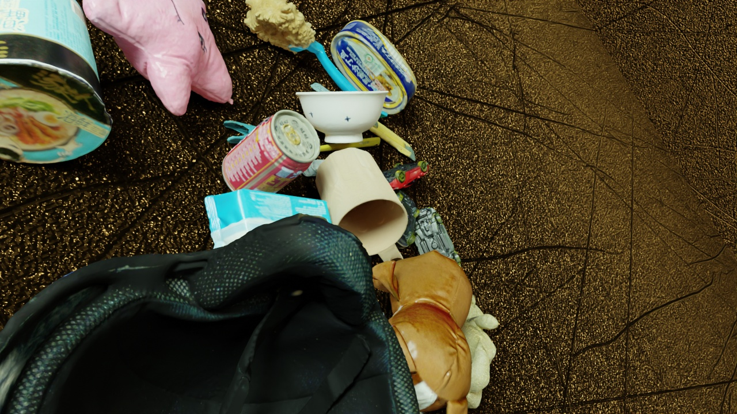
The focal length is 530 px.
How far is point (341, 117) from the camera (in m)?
0.65
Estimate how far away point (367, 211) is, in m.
0.58
